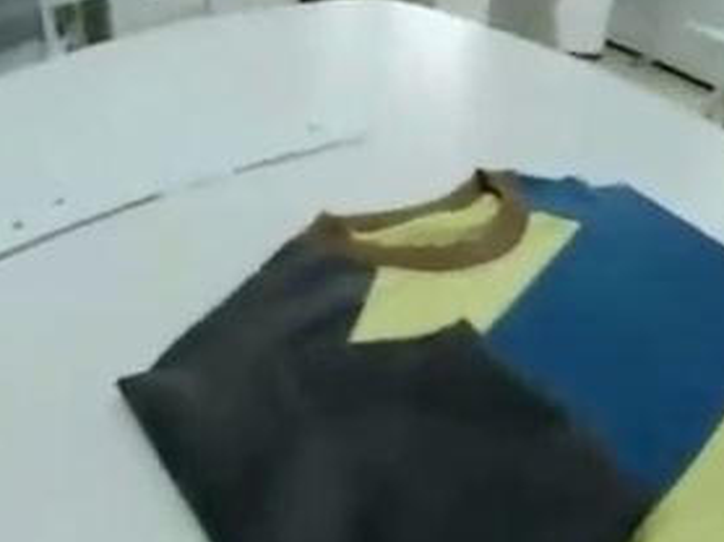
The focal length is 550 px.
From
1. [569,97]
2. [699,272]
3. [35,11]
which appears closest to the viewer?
[699,272]

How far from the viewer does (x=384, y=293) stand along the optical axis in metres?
0.261

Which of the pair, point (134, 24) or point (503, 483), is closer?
point (503, 483)

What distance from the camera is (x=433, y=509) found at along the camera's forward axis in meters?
0.167

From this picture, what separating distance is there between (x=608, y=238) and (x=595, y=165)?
0.124 m

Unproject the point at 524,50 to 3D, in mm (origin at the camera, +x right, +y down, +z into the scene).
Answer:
(222, -313, 708)

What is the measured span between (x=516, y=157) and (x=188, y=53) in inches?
17.86

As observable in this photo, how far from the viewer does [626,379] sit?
22.0 cm

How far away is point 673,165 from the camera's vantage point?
0.435 m

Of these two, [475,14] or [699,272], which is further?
[475,14]

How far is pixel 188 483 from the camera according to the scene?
17.5 cm

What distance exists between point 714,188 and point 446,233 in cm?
28.5

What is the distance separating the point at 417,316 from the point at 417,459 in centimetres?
7.9

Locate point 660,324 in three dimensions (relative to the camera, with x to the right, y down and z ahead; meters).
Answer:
(0.150, 0.021, 0.250)

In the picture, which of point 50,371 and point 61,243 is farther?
point 61,243

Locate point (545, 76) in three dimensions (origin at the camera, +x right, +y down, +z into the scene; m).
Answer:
(0.216, -0.239, 0.611)

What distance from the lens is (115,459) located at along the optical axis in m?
0.187

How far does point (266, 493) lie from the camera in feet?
0.552

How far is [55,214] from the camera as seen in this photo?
0.332 metres

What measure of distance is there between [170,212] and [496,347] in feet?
0.696

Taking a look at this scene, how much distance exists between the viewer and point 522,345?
23.6 centimetres

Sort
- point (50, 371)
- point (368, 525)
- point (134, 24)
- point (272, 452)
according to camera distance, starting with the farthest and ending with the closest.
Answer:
point (134, 24) > point (50, 371) > point (272, 452) > point (368, 525)

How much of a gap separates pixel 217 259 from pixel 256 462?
0.139 meters
